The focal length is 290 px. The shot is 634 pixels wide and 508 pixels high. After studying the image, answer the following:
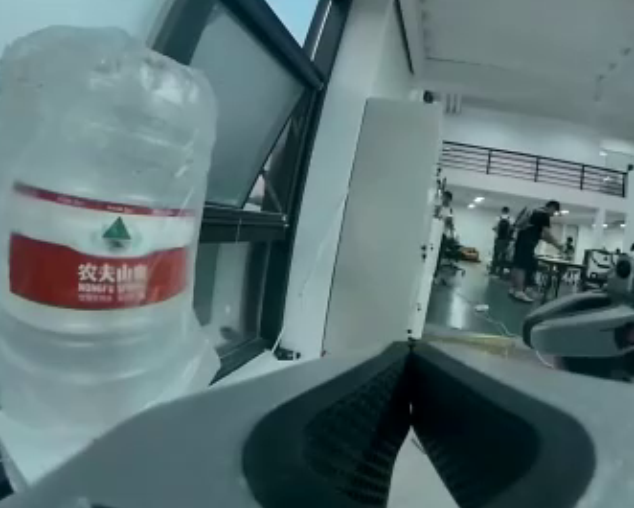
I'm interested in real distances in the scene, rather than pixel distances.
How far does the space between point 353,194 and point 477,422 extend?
1473mm

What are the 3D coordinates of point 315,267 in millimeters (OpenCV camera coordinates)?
(-12, 71, 1572)

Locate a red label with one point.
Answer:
(94, 265)

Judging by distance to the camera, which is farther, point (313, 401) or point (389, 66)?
point (389, 66)

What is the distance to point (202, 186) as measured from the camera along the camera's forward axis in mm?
364

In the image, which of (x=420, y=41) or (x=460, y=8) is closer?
(x=460, y=8)

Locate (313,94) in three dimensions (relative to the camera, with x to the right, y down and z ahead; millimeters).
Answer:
(-59, -877, 1498)

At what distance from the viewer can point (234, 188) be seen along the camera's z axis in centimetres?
147.3

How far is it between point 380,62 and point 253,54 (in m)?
0.813

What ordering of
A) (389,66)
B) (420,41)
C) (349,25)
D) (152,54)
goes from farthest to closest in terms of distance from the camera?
1. (420,41)
2. (389,66)
3. (349,25)
4. (152,54)

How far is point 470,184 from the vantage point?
4.183 metres

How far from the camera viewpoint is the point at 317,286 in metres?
1.577

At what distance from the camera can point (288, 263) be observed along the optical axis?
162.8cm

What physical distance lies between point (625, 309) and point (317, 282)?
1.451m

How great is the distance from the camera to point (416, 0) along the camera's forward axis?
1.563 meters

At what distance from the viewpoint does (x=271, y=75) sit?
125.3cm

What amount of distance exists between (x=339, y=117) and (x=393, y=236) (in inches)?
28.38

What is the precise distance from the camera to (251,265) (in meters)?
1.696
